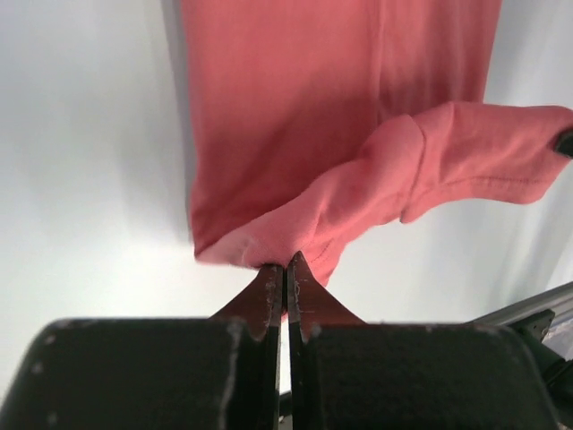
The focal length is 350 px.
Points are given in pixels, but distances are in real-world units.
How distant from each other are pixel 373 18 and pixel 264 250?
0.17m

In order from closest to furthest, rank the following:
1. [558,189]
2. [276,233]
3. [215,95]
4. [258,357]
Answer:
1. [258,357]
2. [276,233]
3. [215,95]
4. [558,189]

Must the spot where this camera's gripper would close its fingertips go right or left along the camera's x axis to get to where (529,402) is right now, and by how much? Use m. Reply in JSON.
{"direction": "right", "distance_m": 0.022}

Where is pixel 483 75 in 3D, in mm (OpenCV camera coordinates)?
(151, -109, 265)

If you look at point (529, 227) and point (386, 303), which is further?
point (529, 227)

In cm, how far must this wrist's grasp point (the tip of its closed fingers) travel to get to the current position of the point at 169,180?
9.7

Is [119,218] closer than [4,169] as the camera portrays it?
No

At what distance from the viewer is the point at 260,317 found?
0.255 ft

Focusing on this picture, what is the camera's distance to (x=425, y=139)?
209mm

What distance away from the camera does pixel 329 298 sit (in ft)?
0.30

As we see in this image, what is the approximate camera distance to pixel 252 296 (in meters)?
0.09

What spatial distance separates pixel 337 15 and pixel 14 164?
0.19 metres

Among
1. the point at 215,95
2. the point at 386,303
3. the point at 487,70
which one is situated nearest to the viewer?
the point at 215,95

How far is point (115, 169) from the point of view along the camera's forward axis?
0.623 ft

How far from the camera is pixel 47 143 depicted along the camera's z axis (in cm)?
17.1

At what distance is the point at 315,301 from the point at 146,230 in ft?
0.51

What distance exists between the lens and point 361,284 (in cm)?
32.1

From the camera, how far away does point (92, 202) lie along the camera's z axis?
0.628 ft

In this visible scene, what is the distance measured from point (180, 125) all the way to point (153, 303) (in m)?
0.12

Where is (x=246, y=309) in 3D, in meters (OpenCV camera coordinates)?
(-0.010, 0.022, 0.083)

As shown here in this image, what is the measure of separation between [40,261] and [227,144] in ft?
0.41

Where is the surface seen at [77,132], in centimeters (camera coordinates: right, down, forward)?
(-10.8, -4.3, 17.5)

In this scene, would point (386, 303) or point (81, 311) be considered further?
point (386, 303)

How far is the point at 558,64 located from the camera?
32.1cm

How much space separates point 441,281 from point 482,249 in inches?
2.47

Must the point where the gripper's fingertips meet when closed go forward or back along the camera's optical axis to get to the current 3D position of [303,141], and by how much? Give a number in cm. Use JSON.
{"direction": "forward", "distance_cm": 7.2}

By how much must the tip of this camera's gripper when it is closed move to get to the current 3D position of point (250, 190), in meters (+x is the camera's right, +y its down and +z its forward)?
(-0.022, -0.034, 0.068)
